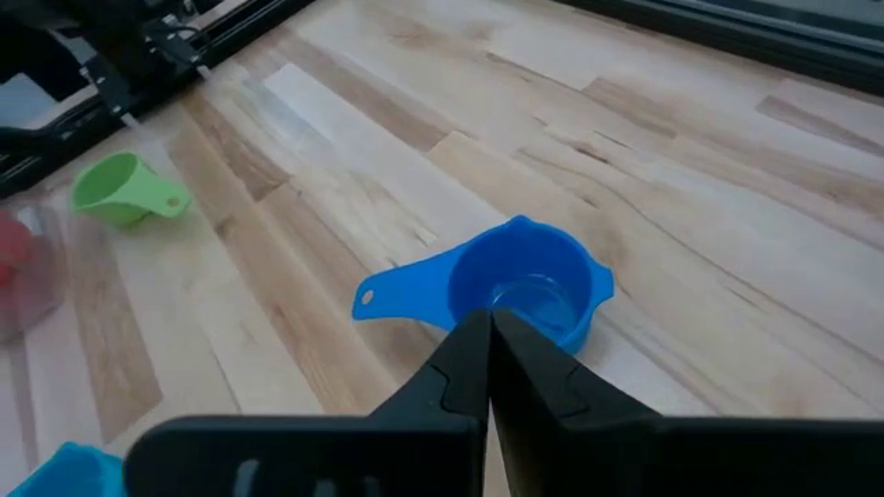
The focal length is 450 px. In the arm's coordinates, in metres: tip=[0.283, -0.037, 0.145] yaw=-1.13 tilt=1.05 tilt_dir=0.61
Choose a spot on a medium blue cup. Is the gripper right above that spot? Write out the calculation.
Medium blue cup: at (522, 269)
Spot straight below the gripper: (556, 465)
Error right in the picture ≈ -0.003 m
Error up in the picture ≈ 0.106 m
Picture right, in the arm's axes = (cos(yaw), sin(yaw)) = (cos(-1.13), sin(-1.13)) = (0.427, -0.904)
Picture up, in the arm's axes = (-sin(yaw), cos(yaw)) = (0.904, 0.427)
Move = error right · picture right + error up · picture up = -0.003 · (0.427, -0.904) + 0.106 · (0.904, 0.427) = (0.095, 0.048) m
Target = tip + move = (0.283, -0.037) + (0.095, 0.048) = (0.378, 0.011) m
Length of the move = √(0.095² + 0.048²) = 0.106 m
Lined up (within 0.02 m)? 0.106 ≥ 0.02, so no
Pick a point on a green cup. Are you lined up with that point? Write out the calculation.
Green cup: at (120, 192)
Spot straight below the gripper: (556, 465)
Error right in the picture ≈ -0.342 m
Error up in the picture ≈ 0.231 m
Picture right, in the arm's axes = (cos(yaw), sin(yaw)) = (cos(-1.13), sin(-1.13)) = (0.427, -0.904)
Picture up, in the arm's axes = (-sin(yaw), cos(yaw)) = (0.904, 0.427)
Move = error right · picture right + error up · picture up = -0.342 · (0.427, -0.904) + 0.231 · (0.904, 0.427) = (0.063, 0.408) m
Target = tip + move = (0.283, -0.037) + (0.063, 0.408) = (0.346, 0.371) m
Length of the move = √(0.063² + 0.408²) = 0.413 m
Lined up (within 0.02 m)? 0.413 ≥ 0.02, so no
